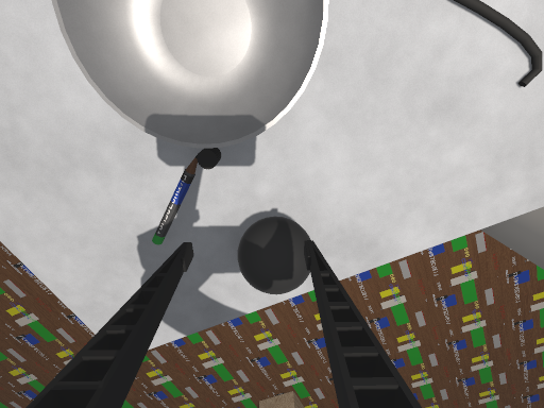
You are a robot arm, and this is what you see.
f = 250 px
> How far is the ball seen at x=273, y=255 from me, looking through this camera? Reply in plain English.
The ball seen at x=273, y=255 is at a depth of 191 mm.
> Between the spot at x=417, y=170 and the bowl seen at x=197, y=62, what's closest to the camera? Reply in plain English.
Comparing the spot at x=417, y=170 and the bowl seen at x=197, y=62, the smaller distance from the camera belongs to the bowl seen at x=197, y=62.
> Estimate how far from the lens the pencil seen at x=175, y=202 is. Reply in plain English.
Looking through the camera, the pencil seen at x=175, y=202 is about 230 mm away.
